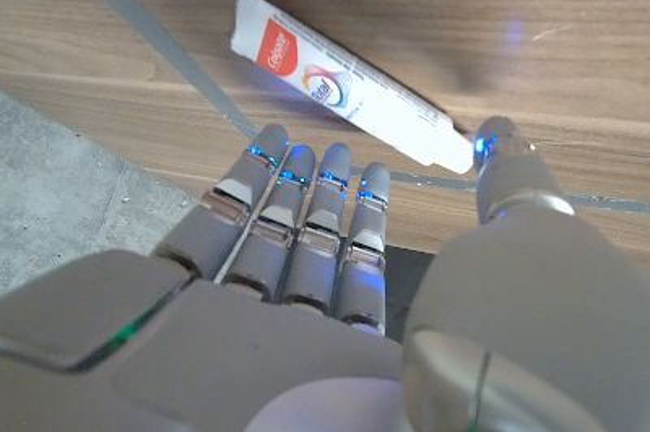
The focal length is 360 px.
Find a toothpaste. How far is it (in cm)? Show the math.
Location: (296, 54)
Edge pixels: (333, 111), (364, 62)
Span in the image = √((364 − 333)² + (111 − 62)²) = 58 px
Actual span ≈ 2.3 cm
Depth = focal length × actual span ÷ span in the image = 360 × 2.3 ÷ 58 = 14.3 cm
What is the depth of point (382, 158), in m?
0.24
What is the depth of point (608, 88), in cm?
13.7
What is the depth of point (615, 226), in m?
0.26
